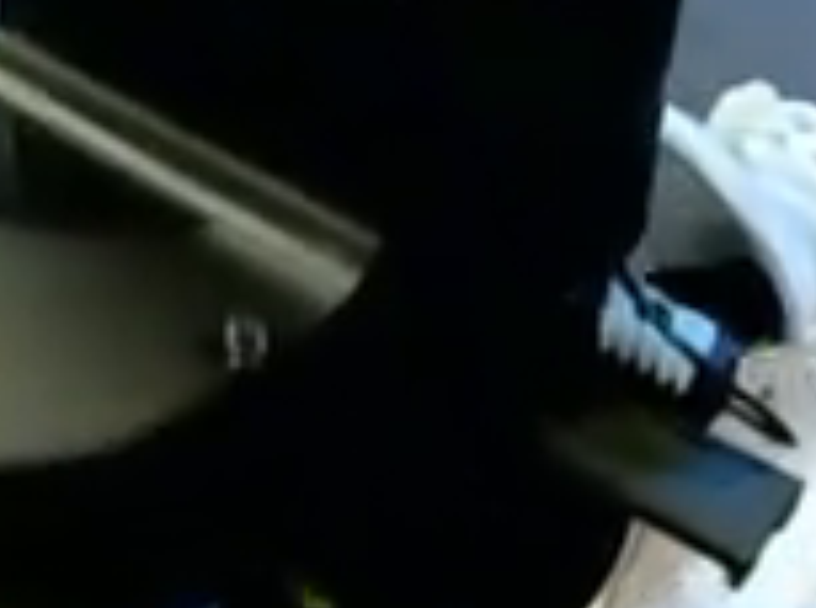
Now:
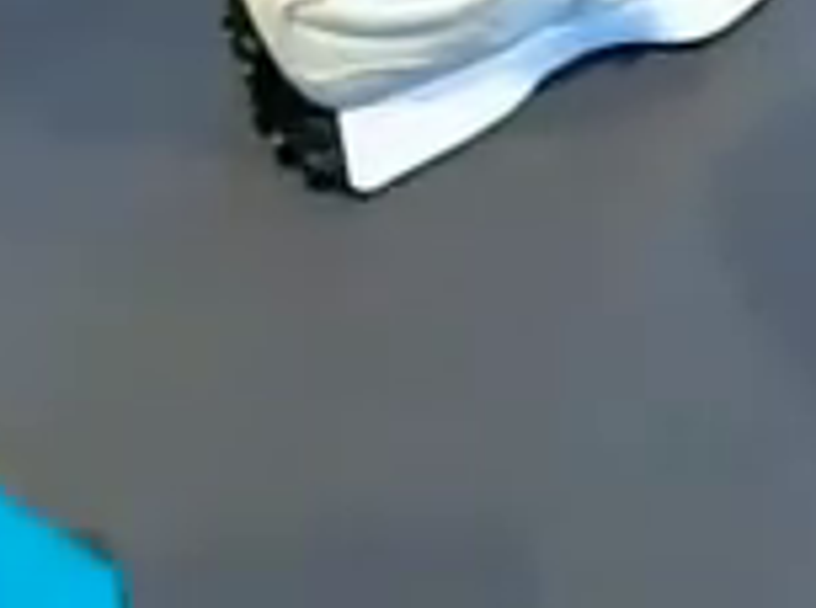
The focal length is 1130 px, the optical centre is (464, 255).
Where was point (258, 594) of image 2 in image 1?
out of view
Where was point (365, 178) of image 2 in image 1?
out of view
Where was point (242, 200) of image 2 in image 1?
out of view
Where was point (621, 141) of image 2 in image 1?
out of view
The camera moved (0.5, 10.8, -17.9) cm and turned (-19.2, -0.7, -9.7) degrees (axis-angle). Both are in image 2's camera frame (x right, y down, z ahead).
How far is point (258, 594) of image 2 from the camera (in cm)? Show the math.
Same point in image 1: out of view, so can't triangulate
Depth ≈ 36.6 cm
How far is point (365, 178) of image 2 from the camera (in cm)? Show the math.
Same point in image 1: out of view, so can't triangulate
Depth ≈ 42.5 cm
